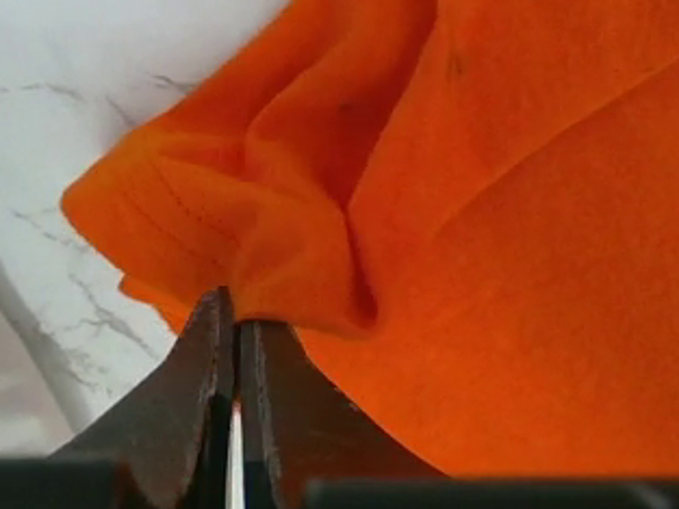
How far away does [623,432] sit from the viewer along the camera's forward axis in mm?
199

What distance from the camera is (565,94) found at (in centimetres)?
16.5

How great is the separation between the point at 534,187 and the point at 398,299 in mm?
38

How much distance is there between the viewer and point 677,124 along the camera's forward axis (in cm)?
16.8

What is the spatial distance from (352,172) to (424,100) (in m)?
0.021

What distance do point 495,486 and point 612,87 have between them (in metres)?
0.142

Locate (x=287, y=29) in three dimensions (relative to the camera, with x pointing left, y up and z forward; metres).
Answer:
(0.011, 0.046, 0.170)

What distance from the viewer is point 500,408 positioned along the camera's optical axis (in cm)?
20.3

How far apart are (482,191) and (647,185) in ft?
0.104

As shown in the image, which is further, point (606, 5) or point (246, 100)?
point (246, 100)

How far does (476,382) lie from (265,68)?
3.38 inches

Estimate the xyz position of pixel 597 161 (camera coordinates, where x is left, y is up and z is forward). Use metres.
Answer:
(-0.051, 0.019, 0.173)

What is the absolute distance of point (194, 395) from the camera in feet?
0.314

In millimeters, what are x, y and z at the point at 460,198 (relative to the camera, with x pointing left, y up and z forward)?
(-24, 12, 176)

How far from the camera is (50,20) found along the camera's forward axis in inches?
7.38

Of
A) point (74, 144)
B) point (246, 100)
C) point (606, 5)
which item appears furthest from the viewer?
point (74, 144)

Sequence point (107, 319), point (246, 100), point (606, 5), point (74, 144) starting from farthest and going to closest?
1. point (107, 319)
2. point (74, 144)
3. point (246, 100)
4. point (606, 5)

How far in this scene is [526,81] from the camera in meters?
0.164

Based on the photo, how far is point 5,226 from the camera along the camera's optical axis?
0.218 meters

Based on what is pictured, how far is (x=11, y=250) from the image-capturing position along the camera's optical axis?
0.221m

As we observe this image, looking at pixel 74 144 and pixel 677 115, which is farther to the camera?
pixel 74 144
